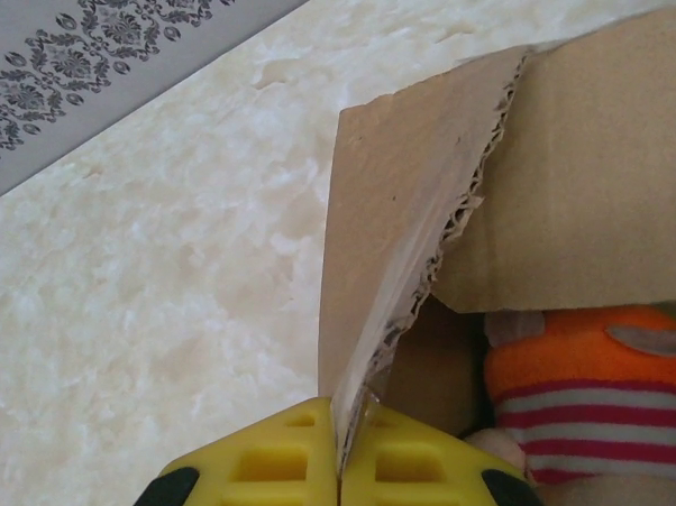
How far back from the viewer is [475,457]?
0.067 metres

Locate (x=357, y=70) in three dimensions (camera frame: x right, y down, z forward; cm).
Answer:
(1.6, -14.7, 35.6)

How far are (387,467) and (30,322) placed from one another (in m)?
0.469

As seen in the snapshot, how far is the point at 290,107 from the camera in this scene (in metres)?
0.372

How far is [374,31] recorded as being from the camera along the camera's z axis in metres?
0.360

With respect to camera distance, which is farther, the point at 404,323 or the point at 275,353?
the point at 275,353

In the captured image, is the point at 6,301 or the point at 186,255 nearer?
the point at 186,255

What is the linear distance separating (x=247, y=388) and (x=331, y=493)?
0.271 metres

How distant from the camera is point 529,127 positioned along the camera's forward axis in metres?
0.099

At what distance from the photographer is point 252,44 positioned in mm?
411

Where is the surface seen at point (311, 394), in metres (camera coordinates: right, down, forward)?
(-0.018, 0.094, 0.293)

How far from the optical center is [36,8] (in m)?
0.346

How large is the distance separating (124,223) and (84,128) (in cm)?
12.9

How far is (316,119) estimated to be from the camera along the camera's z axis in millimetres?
358

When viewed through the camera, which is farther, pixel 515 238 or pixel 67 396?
pixel 67 396

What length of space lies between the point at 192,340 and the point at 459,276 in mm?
282

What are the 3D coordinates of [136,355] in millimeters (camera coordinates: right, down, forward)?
(-167, 84, 361)

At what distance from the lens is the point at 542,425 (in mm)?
131

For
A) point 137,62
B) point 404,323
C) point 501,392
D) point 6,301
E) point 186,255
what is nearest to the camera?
point 404,323

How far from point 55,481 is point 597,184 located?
17.37 inches

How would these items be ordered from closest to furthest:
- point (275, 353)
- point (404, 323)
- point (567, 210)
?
point (404, 323) < point (567, 210) < point (275, 353)

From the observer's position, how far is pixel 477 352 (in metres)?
0.168

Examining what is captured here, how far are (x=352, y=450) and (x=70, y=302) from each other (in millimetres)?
426
